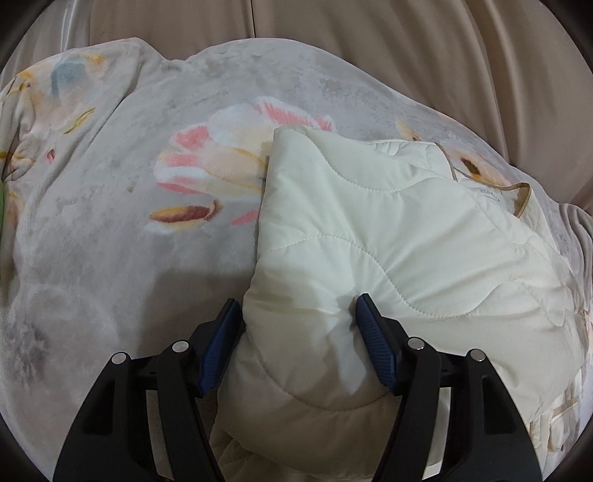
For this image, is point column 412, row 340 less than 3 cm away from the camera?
No.

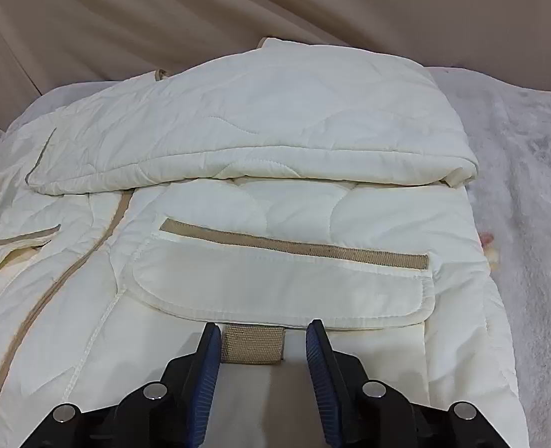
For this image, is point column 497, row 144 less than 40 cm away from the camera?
Yes.

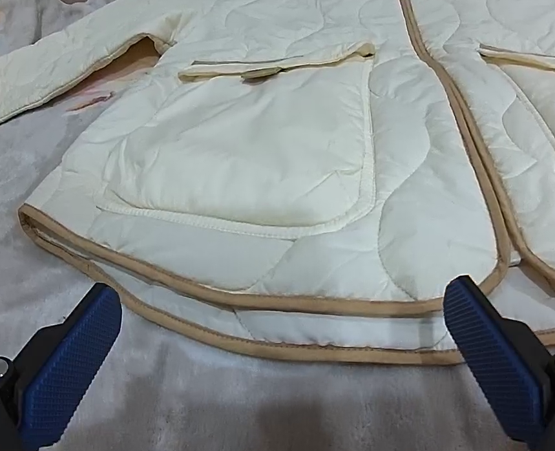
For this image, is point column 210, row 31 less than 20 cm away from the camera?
No.

